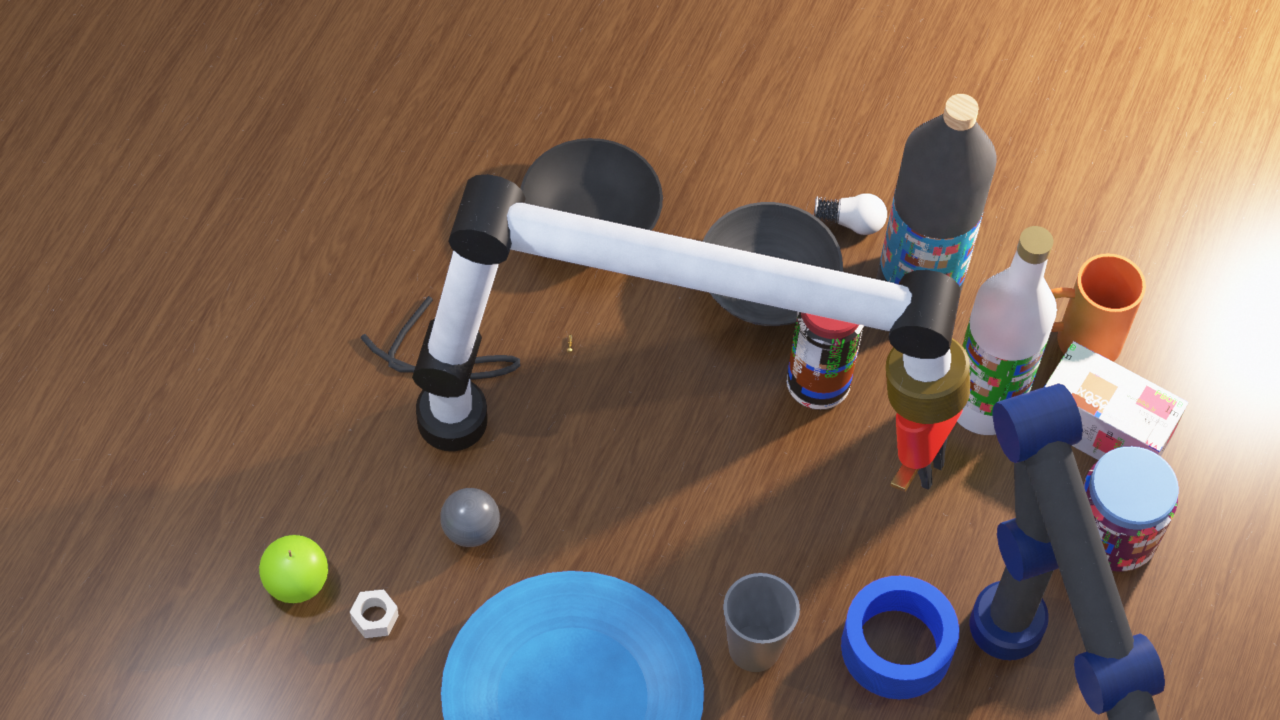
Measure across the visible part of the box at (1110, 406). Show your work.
Physical span: about 9.2 cm
Opposite edges: (1086, 453), (1129, 372)
Apparent span = sqrt((1129 - 1086)^2 + (453 - 372)^2) = 92 px
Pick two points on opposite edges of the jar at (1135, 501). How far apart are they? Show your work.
Physical span: about 10.9 cm
Opposite edges: (1118, 448), (1153, 554)
Apparent span = sqrt((1153 - 1118)^2 + (554 - 448)^2) = 112 px
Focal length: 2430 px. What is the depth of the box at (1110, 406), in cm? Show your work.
Distance from the camera = focal length * physical span / apparent span = 2430 * 9.2 / 92 = 243.0 cm
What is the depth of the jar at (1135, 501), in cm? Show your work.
Distance from the camera = focal length * physical span / apparent span = 2430 * 10.9 / 112 = 236.5 cm
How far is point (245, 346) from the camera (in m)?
2.441
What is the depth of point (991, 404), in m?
2.361
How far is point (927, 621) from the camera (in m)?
2.304
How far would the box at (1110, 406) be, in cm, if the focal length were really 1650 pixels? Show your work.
Distance from the camera = focal length * physical span / apparent span = 1650 * 9.2 / 92 = 165.0 cm
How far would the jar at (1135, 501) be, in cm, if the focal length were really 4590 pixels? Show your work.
Distance from the camera = focal length * physical span / apparent span = 4590 * 10.9 / 112 = 446.7 cm
